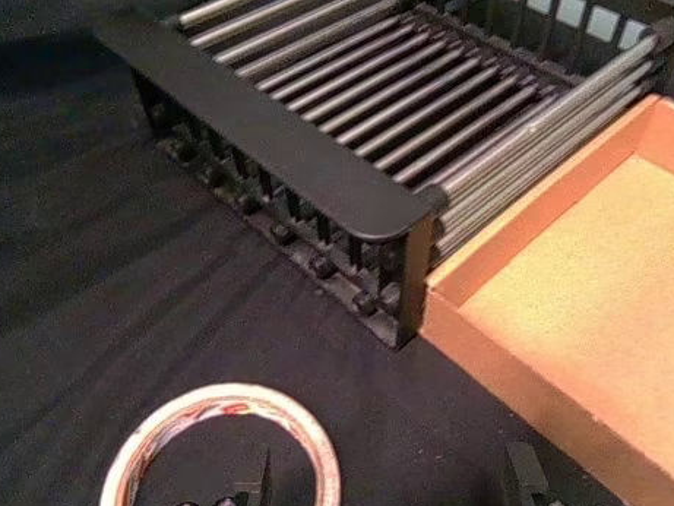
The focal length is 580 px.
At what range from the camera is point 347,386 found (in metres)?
0.256

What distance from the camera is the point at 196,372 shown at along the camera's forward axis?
265mm

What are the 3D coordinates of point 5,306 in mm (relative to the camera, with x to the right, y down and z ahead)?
(-168, 27, 298)

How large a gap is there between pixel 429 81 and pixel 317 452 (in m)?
0.275

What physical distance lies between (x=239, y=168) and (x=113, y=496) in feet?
0.571

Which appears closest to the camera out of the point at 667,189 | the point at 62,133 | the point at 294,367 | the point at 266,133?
the point at 266,133

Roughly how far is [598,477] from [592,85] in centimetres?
17.6

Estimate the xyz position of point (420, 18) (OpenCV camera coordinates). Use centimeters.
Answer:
(6.3, -17.7, 44.3)

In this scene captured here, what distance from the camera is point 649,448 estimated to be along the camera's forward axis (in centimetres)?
22.8

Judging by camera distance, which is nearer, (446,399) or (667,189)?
(446,399)

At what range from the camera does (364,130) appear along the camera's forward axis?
36.0 centimetres

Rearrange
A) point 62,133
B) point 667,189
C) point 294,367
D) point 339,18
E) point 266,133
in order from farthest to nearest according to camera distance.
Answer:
point 339,18, point 62,133, point 667,189, point 294,367, point 266,133

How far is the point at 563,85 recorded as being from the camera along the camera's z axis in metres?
0.380

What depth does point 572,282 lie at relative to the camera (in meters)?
0.286

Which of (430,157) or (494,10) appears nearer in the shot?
(430,157)

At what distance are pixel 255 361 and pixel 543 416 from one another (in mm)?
129

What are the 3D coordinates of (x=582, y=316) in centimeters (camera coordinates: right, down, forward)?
(12.0, 3.1, 27.2)

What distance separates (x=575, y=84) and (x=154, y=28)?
0.841 ft

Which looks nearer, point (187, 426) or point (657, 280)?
point (187, 426)

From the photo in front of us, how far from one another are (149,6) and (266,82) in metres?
0.182

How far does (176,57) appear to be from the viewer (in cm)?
28.2

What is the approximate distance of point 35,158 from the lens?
377mm

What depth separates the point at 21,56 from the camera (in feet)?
1.518
